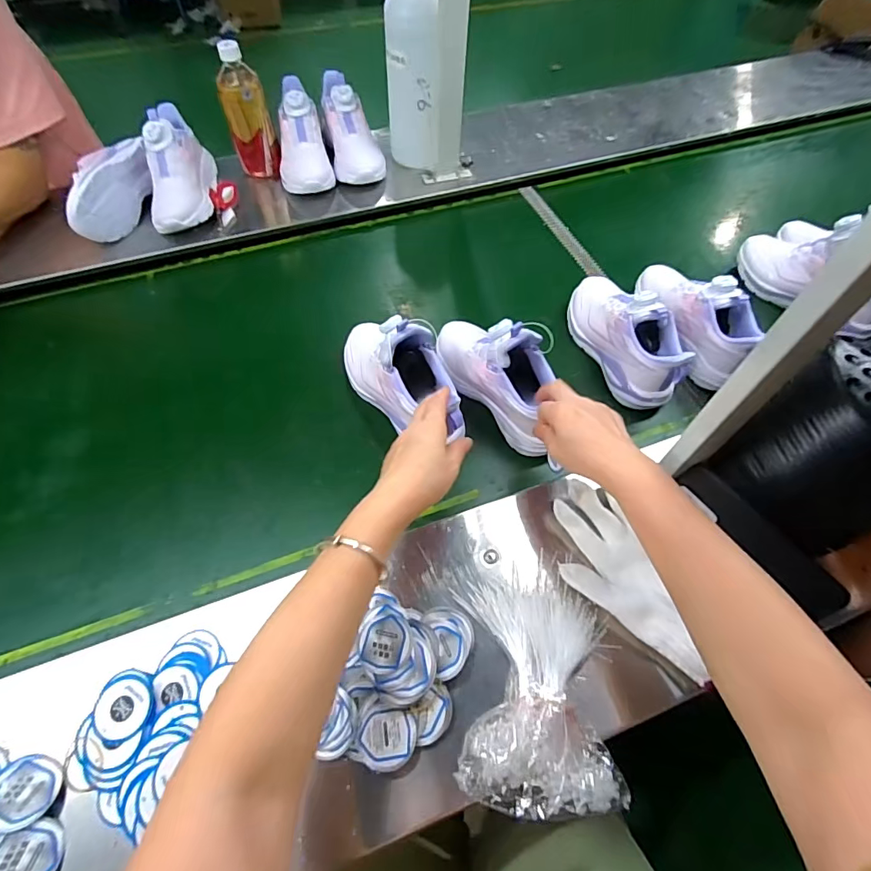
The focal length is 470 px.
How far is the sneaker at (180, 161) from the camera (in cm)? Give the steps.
Opposite edges: (168, 102), (183, 231)
True size across the view ≈ 20.1 cm
Apparent size = √((183 − 168)² + (231 − 102)²) = 130 px
Depth = focal length × true size / apparent size = 470 × 20.1 / 130 = 72.7 cm
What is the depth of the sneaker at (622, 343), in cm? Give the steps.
Opposite edges: (583, 278), (668, 401)
True size across the view ≈ 19.9 cm
Apparent size = √((668 − 583)² + (401 − 278)²) = 150 px
Depth = focal length × true size / apparent size = 470 × 19.9 / 150 = 62.4 cm
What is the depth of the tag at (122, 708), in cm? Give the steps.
Opposite edges: (121, 672), (121, 743)
True size across the view ≈ 6.1 cm
Apparent size = 743 − 672 = 71 px
Depth = focal length × true size / apparent size = 470 × 6.1 / 71 = 40.4 cm
